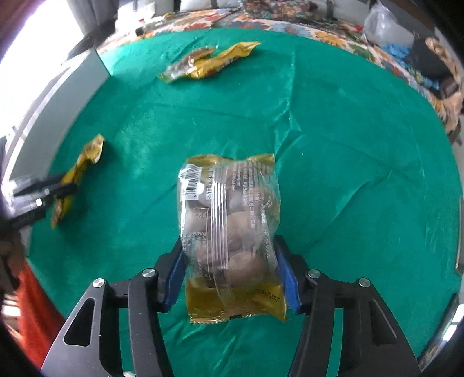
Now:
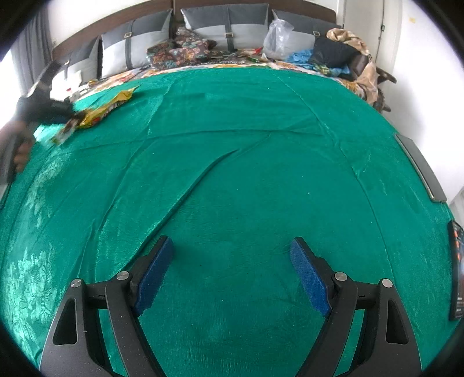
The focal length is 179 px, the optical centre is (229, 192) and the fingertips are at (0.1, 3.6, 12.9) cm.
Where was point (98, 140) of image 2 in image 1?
[221, 105]
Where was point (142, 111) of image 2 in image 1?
[272, 82]
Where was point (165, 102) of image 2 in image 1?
[297, 79]
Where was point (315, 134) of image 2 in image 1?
[416, 182]
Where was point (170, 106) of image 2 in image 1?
[305, 88]
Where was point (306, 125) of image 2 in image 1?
[412, 168]
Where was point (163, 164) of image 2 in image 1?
[315, 173]
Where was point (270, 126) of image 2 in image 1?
[392, 159]
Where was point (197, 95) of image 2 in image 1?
[331, 86]
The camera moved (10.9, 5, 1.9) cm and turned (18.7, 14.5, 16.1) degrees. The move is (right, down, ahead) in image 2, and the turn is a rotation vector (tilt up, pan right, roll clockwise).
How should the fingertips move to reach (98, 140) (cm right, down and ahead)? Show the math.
Match in image 1: (221, 105)
Lens distortion: too large to triangulate
Depth ≈ 20.7 cm
Right of the camera ≈ -19.6 cm
Down from the camera ≈ -7.7 cm
Offset = (right, down, depth) - fingertips = (-19.6, -7.7, 20.7) - (0.1, 3.6, 12.9) = (-19.7, -11.3, 7.8) cm
Would closing now pinch that exact spot? no
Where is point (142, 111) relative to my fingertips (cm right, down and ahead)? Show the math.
Match in image 1: (272, 82)
Lens distortion: too large to triangulate
Depth ≈ 24.9 cm
Right of the camera ≈ -14.5 cm
Down from the camera ≈ -13.3 cm
Offset = (right, down, depth) - fingertips = (-14.5, -13.3, 24.9) - (0.1, 3.6, 12.9) = (-14.6, -16.9, 12.0) cm
Would closing now pinch that exact spot? no
